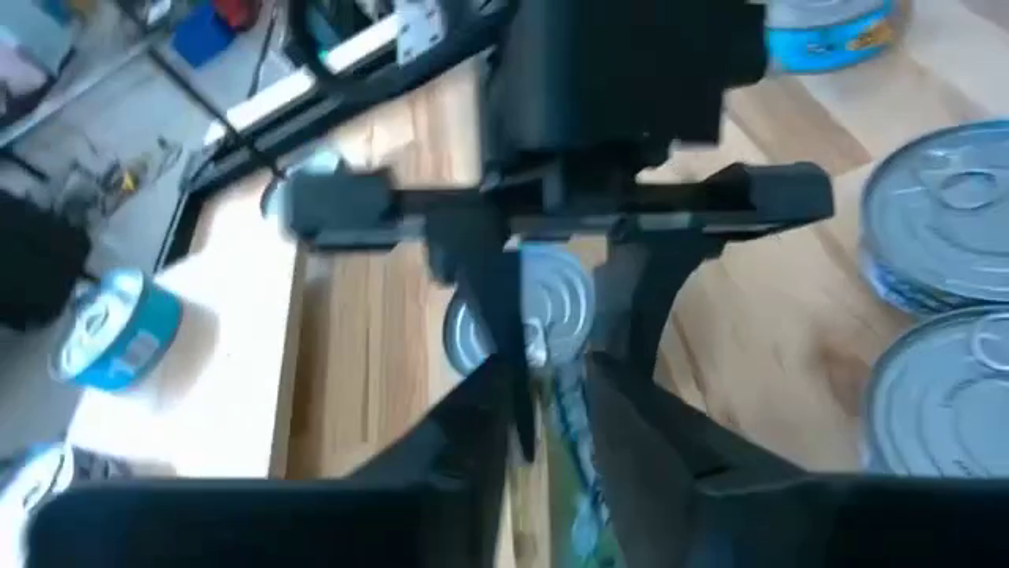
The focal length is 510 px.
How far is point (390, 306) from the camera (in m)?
0.352
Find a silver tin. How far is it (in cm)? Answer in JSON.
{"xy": [558, 292], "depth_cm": 25.5}
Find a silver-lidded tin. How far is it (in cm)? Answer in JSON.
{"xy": [937, 188], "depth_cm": 20.2}
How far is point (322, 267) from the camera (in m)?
0.409
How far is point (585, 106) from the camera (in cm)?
11.1
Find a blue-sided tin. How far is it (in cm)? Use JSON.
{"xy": [128, 317], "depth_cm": 33.9}
